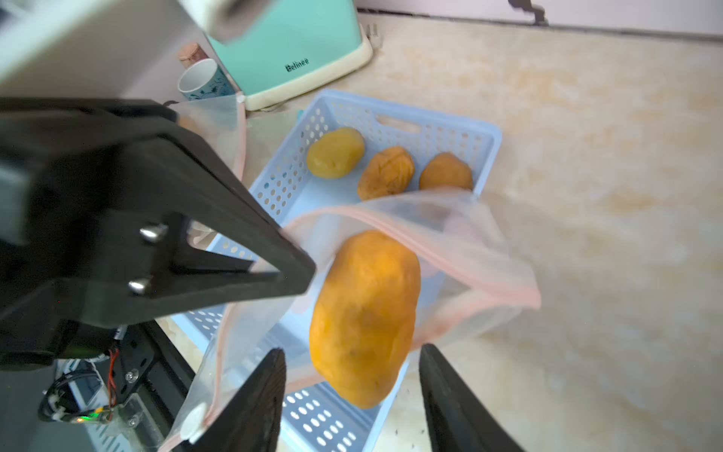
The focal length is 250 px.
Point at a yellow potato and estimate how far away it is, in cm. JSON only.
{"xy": [335, 154], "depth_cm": 36.2}
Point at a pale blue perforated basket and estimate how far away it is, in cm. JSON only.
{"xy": [322, 424], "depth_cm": 22.2}
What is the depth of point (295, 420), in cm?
20.8
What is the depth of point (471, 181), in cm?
30.2
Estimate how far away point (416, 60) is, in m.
0.473
